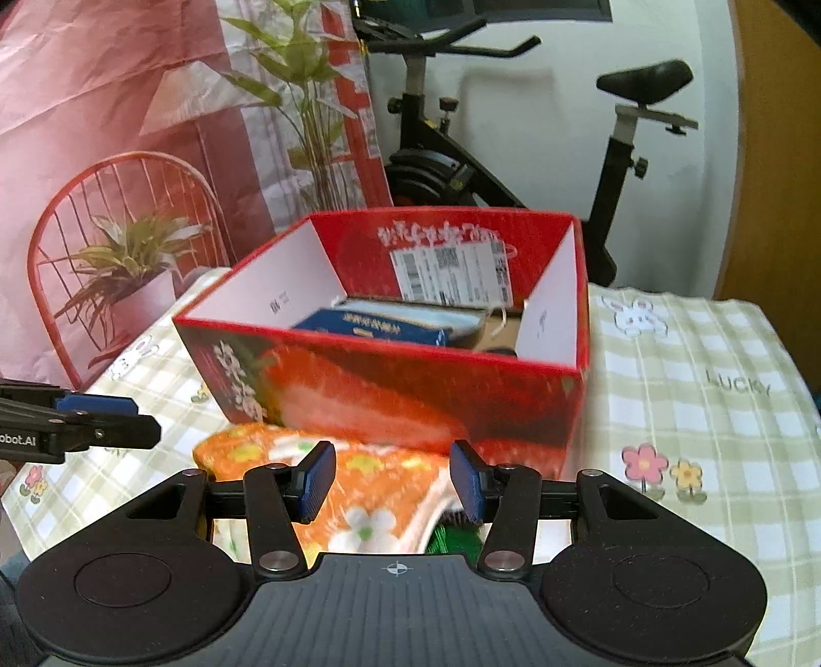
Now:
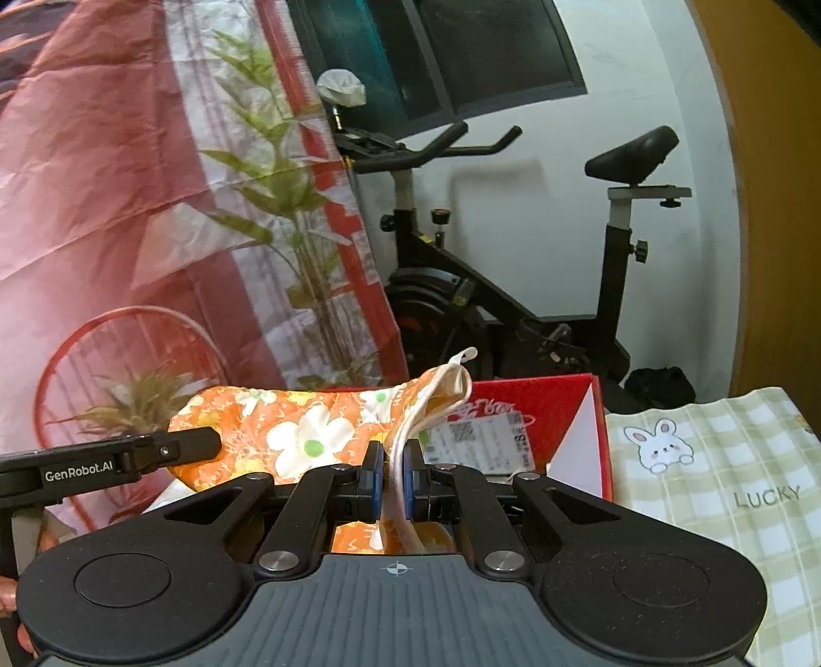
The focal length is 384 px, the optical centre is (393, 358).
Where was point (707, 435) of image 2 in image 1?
[683, 320]
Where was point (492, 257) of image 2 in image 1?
[494, 154]
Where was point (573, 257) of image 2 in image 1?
[574, 167]
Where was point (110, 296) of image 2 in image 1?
[118, 141]
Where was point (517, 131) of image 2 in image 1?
[536, 41]
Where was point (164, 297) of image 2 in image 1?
[170, 145]
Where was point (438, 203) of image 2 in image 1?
[447, 94]
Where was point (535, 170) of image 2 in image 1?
[548, 80]
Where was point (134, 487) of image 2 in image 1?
[118, 329]
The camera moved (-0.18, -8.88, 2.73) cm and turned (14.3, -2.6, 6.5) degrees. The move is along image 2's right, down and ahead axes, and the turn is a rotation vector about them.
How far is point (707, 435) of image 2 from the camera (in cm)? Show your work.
Same point in image 1: (683, 320)
Lens distortion: too large to triangulate
Estimated depth: about 33.1 cm
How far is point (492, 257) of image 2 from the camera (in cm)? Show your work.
Same point in image 1: (494, 154)
Lens distortion: too large to triangulate
Estimated depth: about 123.8 cm
